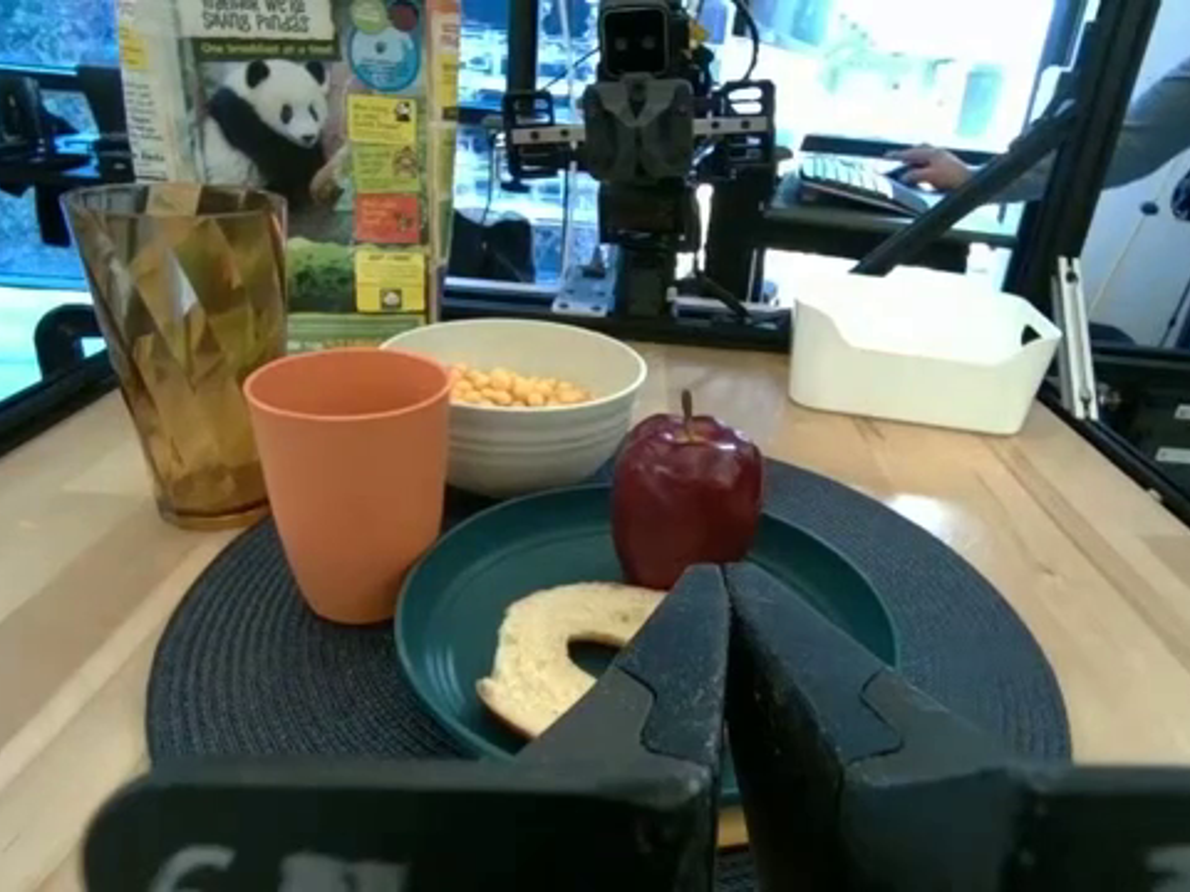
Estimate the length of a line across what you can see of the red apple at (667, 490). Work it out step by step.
Physical size ~ 6.3 cm
Edges: (613, 490), (762, 490)
Size in the image = 762 - 613 = 149 px
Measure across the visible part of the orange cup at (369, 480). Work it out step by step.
Physical size ~ 6.7 cm
Edges: (272, 502), (444, 464)
Size in the image = sqrt((444 - 272)**2 + (502 - 464)**2) = 176 px
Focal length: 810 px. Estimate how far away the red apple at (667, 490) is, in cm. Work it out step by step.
Distance = focal length * physical size / size in the image = 810 * 6.3 / 149 = 34.2 cm
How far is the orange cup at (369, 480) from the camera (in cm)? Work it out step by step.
Distance = focal length * physical size / size in the image = 810 * 6.7 / 176 = 30.8 cm
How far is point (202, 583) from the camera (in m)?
0.359
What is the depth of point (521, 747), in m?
0.274
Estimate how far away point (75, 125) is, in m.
2.295
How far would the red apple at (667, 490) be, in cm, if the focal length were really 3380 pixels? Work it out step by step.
Distance = focal length * physical size / size in the image = 3380 * 6.3 / 149 = 142.9 cm
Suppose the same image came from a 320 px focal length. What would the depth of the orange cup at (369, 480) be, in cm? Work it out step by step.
Distance = focal length * physical size / size in the image = 320 * 6.7 / 176 = 12.2 cm
